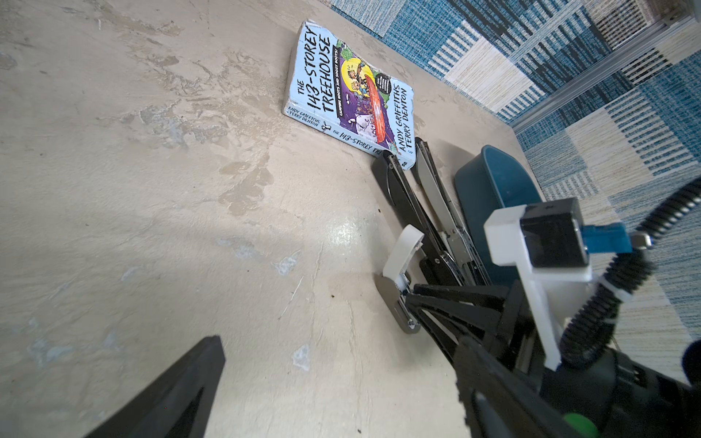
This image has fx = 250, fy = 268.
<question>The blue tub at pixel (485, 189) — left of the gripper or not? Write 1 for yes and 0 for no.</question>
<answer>0</answer>
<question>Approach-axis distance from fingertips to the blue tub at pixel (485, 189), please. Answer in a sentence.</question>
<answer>To be level with the blue tub at pixel (485, 189), the gripper must still advance 28.1 centimeters.</answer>
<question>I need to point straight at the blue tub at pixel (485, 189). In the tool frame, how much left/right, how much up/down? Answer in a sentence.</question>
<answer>To line the gripper up with the blue tub at pixel (485, 189) in its own frame, it should move 23.0 centimeters right and 5.1 centimeters down.</answer>
